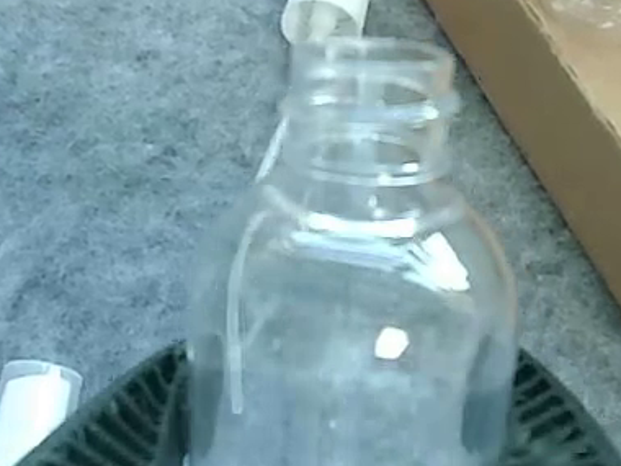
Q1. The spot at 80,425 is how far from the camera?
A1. 0.100 metres

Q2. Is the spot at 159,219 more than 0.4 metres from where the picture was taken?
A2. no

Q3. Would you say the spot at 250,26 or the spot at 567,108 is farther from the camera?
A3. the spot at 250,26

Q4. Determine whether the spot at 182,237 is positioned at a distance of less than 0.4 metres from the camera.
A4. yes

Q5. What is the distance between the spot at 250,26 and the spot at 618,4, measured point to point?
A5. 0.111 metres

